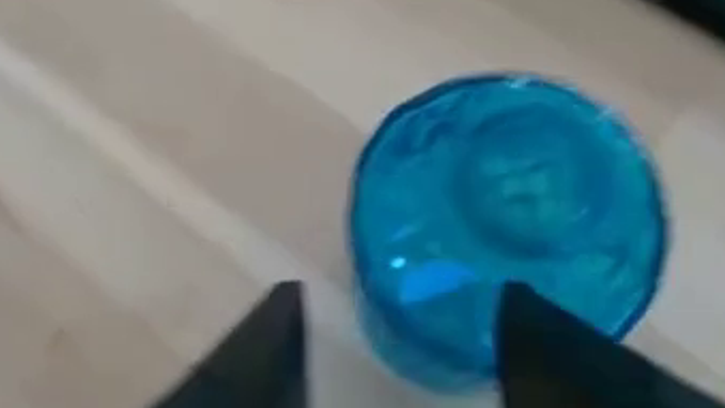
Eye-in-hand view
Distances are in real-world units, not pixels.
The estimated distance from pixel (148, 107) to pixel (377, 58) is 82 millimeters.
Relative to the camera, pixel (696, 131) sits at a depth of 237 millimeters.
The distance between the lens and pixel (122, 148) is 234 millimeters.
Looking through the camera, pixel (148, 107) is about 240 millimeters away.
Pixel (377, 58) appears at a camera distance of 245 millimeters.
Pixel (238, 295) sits 218 millimeters from the camera.
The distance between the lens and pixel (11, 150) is 234 millimeters.
